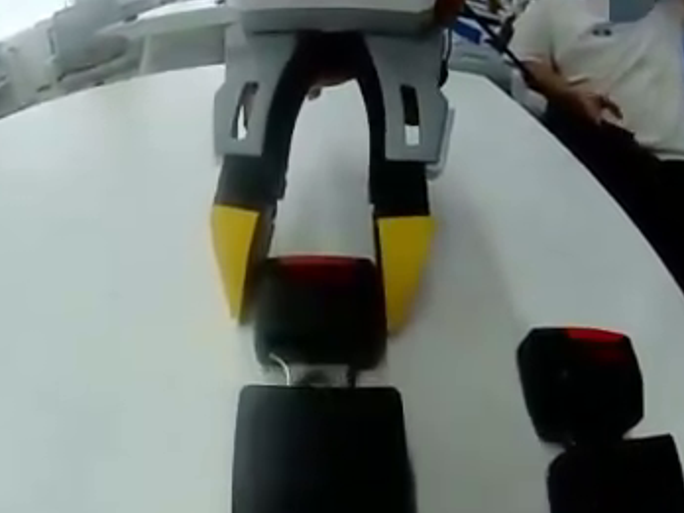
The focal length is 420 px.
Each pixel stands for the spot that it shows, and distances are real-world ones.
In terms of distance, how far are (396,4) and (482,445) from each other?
0.17m

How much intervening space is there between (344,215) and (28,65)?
398.5 cm

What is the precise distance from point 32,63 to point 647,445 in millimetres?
4130

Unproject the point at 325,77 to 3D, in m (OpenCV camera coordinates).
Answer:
(-0.007, -0.093, 0.201)

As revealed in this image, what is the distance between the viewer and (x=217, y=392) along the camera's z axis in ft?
0.50

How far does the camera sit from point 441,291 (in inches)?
8.03

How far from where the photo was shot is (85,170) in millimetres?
302

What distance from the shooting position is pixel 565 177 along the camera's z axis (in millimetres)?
333

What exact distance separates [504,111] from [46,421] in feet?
1.68

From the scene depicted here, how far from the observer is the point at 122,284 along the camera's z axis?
0.646 feet

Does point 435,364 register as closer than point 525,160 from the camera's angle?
Yes

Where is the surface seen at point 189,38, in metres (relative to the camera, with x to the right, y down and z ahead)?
(-0.750, -1.210, 1.911)

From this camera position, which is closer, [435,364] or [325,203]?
[435,364]

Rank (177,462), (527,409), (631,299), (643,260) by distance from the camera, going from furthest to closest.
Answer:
1. (643,260)
2. (631,299)
3. (527,409)
4. (177,462)

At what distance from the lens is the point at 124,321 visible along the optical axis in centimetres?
17.8

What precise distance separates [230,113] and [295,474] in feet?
0.48

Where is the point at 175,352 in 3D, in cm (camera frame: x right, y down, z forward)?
(-7.1, 3.9, 16.5)

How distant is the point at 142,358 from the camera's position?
0.16 m

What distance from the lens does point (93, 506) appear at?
10.9 centimetres

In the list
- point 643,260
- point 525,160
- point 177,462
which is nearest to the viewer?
point 177,462

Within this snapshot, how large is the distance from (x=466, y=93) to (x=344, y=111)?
7.72 inches

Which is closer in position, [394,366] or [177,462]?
[177,462]

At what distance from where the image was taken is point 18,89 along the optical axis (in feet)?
8.89
